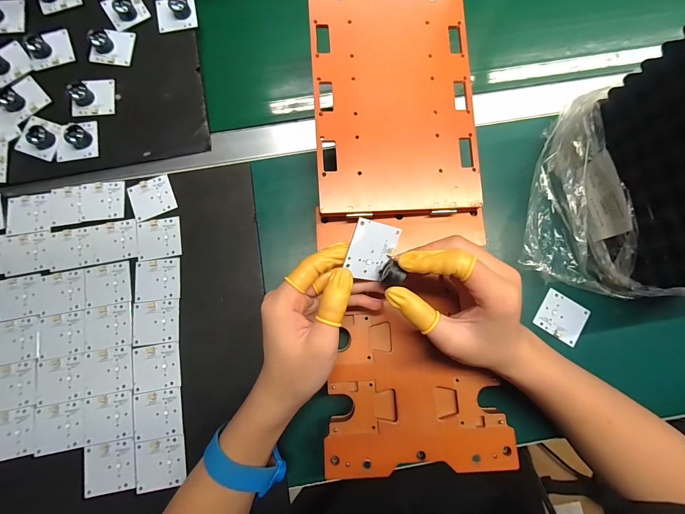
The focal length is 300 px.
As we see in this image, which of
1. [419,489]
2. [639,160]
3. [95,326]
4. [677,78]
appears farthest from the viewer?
[419,489]

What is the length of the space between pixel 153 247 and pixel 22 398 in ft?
0.61

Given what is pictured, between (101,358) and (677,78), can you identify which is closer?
(677,78)

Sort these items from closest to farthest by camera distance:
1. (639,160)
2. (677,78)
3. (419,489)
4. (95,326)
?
1. (677,78)
2. (639,160)
3. (95,326)
4. (419,489)

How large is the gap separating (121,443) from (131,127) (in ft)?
1.12

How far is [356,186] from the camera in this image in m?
0.28

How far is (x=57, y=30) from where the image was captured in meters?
0.35

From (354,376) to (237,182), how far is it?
244 mm

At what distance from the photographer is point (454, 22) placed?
0.31m

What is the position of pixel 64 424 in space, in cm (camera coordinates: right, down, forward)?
(-26.8, 16.1, 28.7)

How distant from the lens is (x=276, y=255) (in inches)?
12.93

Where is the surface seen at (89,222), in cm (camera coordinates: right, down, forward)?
(-27.8, -3.8, 32.6)

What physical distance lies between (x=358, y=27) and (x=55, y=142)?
1.174 feet

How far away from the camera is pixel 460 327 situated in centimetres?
21.9

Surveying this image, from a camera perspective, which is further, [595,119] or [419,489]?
[419,489]

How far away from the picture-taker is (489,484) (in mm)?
368

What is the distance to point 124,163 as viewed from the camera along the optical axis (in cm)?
34.7

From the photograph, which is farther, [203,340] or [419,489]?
[419,489]

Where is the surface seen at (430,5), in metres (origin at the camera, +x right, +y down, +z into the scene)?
(0.090, -0.258, 0.305)

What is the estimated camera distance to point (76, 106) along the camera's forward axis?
346mm

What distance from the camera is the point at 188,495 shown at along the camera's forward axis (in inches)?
9.22

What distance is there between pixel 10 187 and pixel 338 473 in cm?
47.7

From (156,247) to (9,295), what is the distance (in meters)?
0.15
